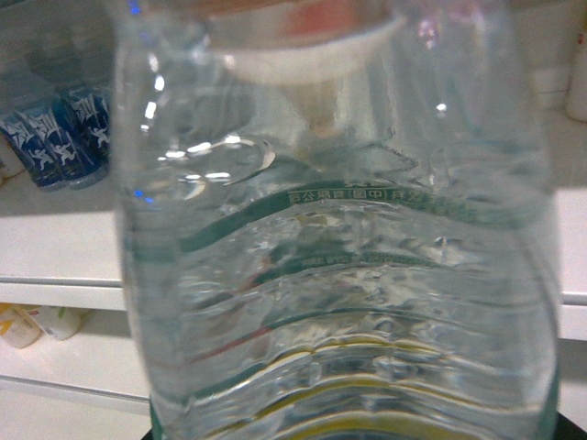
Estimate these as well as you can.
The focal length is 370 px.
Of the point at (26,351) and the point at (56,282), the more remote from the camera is the point at (26,351).
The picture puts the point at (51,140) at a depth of 59 cm.
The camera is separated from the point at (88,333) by 78 cm.
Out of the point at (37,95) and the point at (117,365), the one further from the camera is the point at (117,365).
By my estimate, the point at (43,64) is 56 cm from the camera.
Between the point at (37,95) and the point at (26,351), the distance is 55 cm.
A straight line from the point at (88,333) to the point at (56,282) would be 42 cm long.
